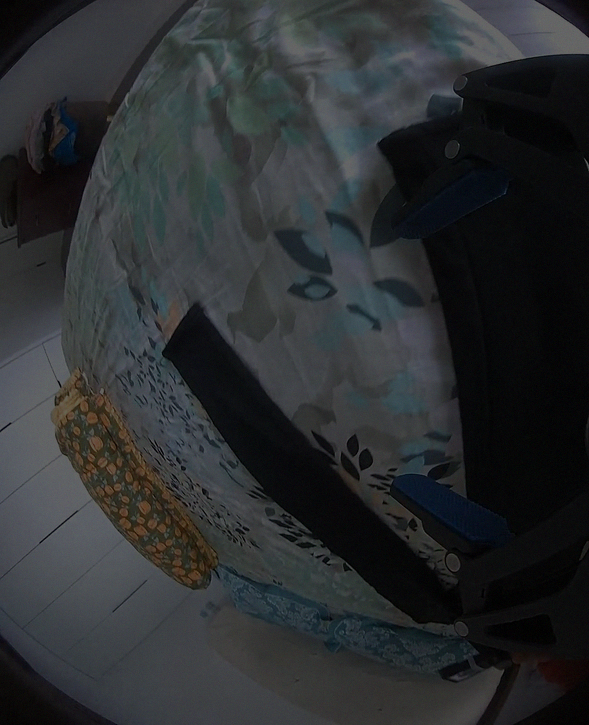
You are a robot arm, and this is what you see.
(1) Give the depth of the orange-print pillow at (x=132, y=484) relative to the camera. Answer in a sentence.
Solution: The z-distance from the camera to the orange-print pillow at (x=132, y=484) is 74.1 centimetres.
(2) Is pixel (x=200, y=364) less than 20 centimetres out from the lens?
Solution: No.
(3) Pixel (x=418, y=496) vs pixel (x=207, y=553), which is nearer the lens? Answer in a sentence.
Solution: Comparing pixel (x=418, y=496) and pixel (x=207, y=553), the smaller distance from the camera belongs to pixel (x=418, y=496).
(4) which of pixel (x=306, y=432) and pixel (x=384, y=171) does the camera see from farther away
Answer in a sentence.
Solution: In terms of distance to the camera, between pixel (x=306, y=432) and pixel (x=384, y=171) the larger belongs to pixel (x=306, y=432).
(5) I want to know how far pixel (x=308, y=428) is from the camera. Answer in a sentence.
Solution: Relative to the camera, pixel (x=308, y=428) sits at a depth of 30.7 centimetres.
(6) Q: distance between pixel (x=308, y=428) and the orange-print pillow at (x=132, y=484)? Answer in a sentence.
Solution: A string stretched from pixel (x=308, y=428) to the orange-print pillow at (x=132, y=484) would measure 83.2 centimetres.
